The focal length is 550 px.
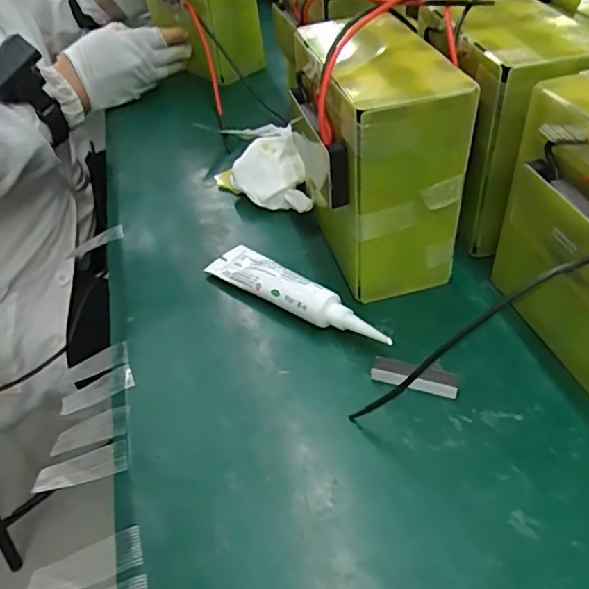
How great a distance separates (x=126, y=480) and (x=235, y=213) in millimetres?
260

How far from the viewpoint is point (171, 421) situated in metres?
0.332

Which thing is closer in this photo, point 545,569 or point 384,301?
point 545,569

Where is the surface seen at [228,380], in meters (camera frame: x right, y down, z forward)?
(-0.042, 0.055, 0.353)

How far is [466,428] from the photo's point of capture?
1.046ft

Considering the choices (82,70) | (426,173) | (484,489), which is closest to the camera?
(484,489)

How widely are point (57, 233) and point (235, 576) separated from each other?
0.544 meters

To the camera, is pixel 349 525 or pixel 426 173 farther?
pixel 426 173

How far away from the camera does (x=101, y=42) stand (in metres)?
0.564

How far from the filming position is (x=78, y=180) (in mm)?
743

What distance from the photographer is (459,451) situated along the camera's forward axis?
30.8 cm

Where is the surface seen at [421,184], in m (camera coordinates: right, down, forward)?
(0.078, -0.068, 0.340)

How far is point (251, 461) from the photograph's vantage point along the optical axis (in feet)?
1.020

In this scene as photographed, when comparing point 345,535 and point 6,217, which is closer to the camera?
point 345,535

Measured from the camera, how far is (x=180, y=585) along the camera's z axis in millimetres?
265

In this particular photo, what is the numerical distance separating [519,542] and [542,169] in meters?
0.195

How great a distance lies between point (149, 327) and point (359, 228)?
16.2 centimetres

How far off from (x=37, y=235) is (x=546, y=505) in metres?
0.594

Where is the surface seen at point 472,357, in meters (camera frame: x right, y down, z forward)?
(0.114, 0.040, 0.354)

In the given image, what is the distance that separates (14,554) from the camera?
99.2 centimetres

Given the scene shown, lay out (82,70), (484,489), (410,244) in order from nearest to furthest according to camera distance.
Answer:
(484,489)
(410,244)
(82,70)

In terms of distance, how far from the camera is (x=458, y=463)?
0.994 ft

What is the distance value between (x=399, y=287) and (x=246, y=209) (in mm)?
173
